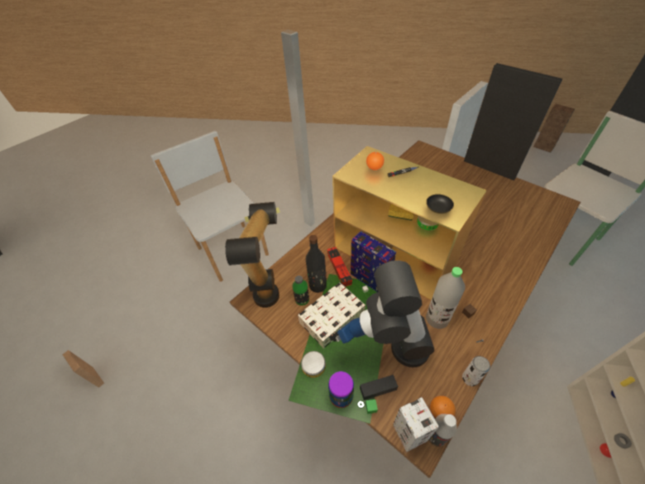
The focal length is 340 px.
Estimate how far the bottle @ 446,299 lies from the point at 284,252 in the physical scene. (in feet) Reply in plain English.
Approximately 5.3 feet.

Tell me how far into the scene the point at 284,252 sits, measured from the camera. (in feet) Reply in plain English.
Estimated at 8.5 feet.

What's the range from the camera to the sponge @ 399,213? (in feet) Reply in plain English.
The depth is 4.5 feet.

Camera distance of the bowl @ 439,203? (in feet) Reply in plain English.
3.7 feet from the camera.

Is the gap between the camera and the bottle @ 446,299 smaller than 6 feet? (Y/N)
Y

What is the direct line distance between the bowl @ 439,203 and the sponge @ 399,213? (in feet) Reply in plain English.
Roughly 0.8 feet in a straight line.

